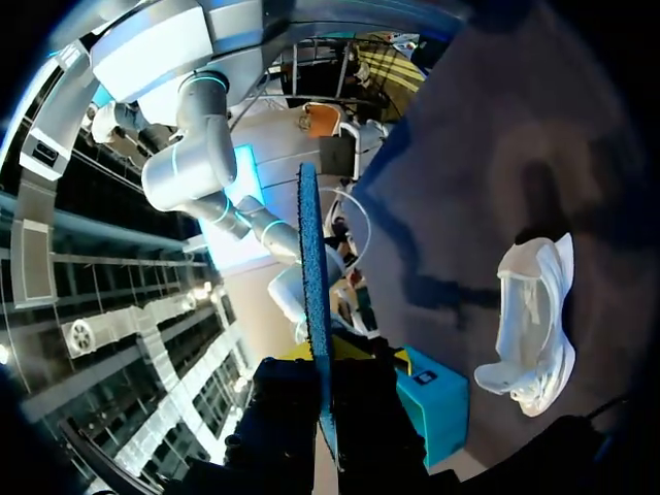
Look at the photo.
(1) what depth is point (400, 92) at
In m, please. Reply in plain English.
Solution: Along the camera's viewing axis, point (400, 92) is 1.283 metres out.
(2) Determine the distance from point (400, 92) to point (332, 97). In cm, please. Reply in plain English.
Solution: Between point (400, 92) and point (332, 97), the distance is 54.7 centimetres.
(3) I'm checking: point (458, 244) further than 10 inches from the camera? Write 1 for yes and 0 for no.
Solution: 1
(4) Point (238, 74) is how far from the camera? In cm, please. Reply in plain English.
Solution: Looking through the camera, point (238, 74) is about 35.7 centimetres away.
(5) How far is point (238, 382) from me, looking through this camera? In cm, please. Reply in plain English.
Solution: Measured from the camera, point (238, 382) is 609.2 centimetres away.
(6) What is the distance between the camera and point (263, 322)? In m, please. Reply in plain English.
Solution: Measured from the camera, point (263, 322) is 2.318 metres away.
